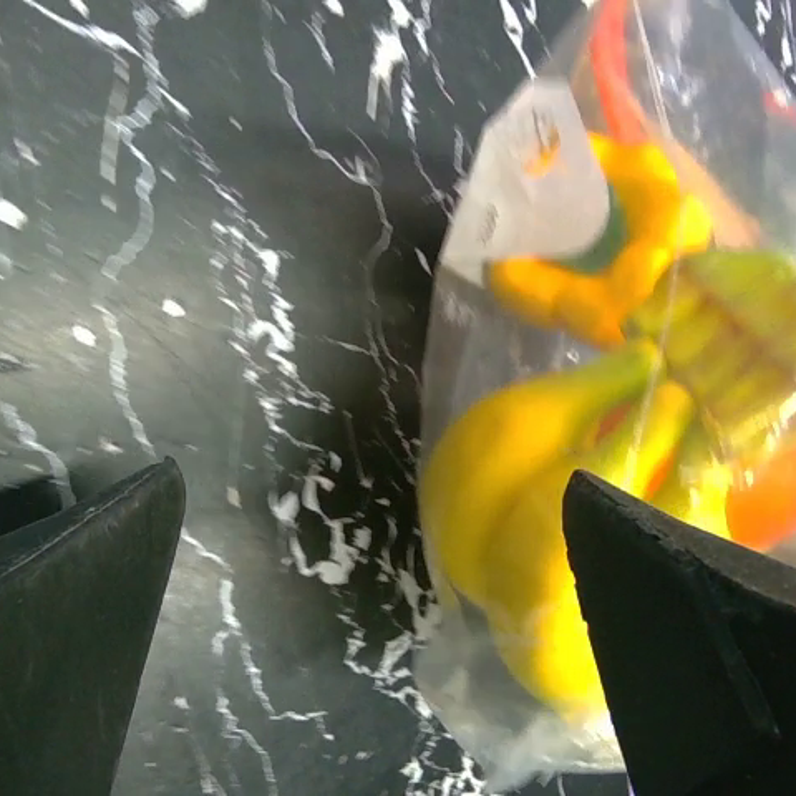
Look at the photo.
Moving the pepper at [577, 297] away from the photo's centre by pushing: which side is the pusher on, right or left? Left
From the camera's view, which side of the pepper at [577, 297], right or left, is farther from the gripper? Right
